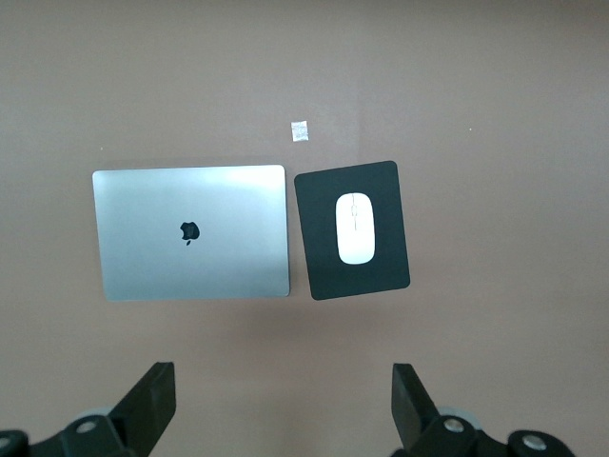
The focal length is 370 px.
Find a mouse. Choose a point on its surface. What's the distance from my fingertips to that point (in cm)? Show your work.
Where the fingertips would meet: pixel (284, 372), depth ≈ 16.4 cm
Mouse: pixel (354, 207), depth ≈ 58.8 cm
Forward = object depth - fingertip depth = 58.8 - 16.4 = 42.4 cm
Right of the fingertips ≈ 8.5 cm
Down from the fingertips ≈ -10.3 cm
Straight-line distance = √(forward² + right² + down²) = √(42.4² + 8.5² + (-10.3)²) = 44.5 cm
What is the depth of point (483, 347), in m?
0.62
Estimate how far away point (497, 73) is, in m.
0.56
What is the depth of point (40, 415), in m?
0.64
